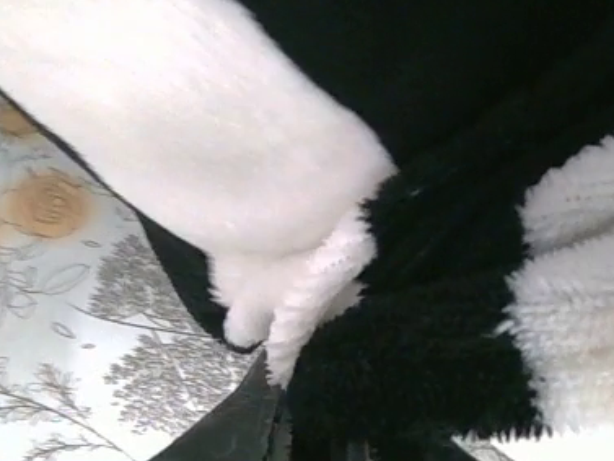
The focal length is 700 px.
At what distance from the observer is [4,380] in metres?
0.256

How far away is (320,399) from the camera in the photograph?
3.83 inches

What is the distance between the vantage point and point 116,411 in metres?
0.271

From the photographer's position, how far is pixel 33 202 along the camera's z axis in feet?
0.925

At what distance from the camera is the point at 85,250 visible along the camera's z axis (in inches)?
11.24

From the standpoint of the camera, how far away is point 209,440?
3.44 inches

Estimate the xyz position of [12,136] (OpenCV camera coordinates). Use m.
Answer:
(-0.118, -0.038, 0.287)

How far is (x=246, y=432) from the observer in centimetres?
8.9

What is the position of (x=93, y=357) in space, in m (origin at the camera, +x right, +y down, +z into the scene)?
(-0.083, 0.050, 0.274)

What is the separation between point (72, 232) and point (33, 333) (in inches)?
1.71

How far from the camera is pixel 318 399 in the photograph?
3.83 inches

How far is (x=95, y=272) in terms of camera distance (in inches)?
11.20

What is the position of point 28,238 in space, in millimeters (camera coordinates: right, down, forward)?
(-108, 3, 277)
